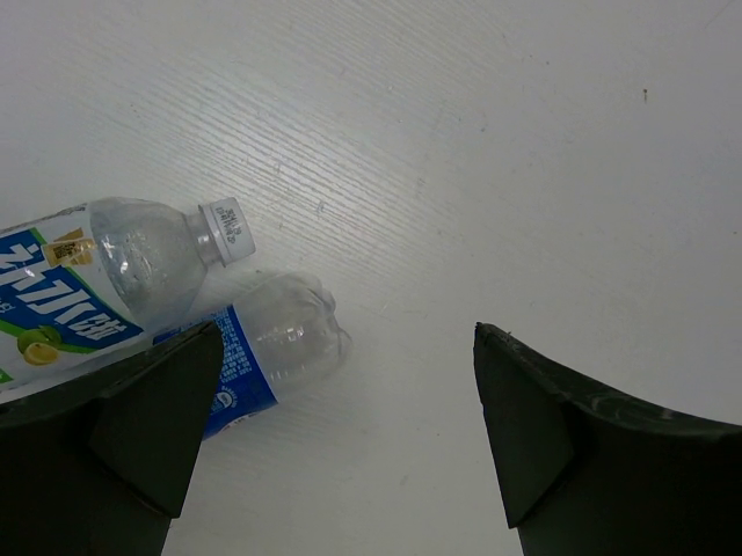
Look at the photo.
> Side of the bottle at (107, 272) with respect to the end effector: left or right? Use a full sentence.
To grasp the bottle at (107, 272), the jaws have to slide left.
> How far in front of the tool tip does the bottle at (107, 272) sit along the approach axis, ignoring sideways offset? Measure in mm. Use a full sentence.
The forward offset of the bottle at (107, 272) from the gripper's fingertips along the gripper's axis is 35 mm.
